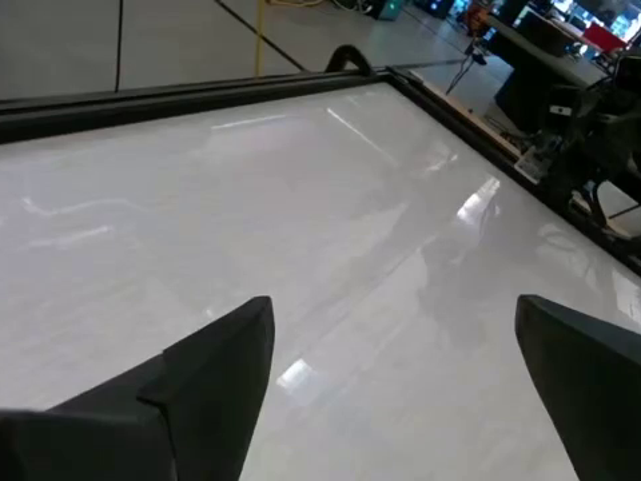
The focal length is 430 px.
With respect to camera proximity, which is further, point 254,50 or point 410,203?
point 254,50

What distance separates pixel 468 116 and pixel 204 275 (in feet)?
2.138

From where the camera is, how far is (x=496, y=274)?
0.495m

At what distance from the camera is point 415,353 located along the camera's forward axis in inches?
14.08

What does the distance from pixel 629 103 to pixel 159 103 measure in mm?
554

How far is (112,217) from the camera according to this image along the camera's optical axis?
0.330m

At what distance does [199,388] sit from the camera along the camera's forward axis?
0.229 ft

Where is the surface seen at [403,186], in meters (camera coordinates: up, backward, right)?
(0.069, -0.549, 0.108)

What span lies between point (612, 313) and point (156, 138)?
59.3 centimetres

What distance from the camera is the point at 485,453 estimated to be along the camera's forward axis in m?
0.315

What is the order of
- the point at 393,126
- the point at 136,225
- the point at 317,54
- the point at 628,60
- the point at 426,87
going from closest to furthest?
the point at 136,225, the point at 628,60, the point at 393,126, the point at 426,87, the point at 317,54

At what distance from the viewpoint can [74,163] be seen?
35.1cm

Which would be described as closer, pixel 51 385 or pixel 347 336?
pixel 51 385

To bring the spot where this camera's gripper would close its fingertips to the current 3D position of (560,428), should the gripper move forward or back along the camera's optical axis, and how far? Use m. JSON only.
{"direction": "back", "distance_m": 0.024}

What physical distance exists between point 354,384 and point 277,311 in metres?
0.078

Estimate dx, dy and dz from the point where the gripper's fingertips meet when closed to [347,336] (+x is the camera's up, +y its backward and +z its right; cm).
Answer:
(-5.6, -23.4, 0.4)

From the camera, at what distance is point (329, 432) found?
0.917ft

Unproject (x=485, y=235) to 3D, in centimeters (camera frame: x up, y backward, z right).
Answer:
(0.6, -54.8, 21.5)

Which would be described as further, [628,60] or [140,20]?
[140,20]

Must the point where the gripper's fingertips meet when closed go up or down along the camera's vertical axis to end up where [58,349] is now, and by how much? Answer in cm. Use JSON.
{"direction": "down", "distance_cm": 4.1}

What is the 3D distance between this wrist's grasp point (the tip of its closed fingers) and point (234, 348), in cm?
4.3

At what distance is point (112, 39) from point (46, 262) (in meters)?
2.310

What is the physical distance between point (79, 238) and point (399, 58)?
12.572 ft

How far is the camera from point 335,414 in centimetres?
28.9

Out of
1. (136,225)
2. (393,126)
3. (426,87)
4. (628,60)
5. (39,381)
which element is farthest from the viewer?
(426,87)

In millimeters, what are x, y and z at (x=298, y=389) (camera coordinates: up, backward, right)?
(-100, -292, -14)

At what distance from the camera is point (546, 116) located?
593 mm
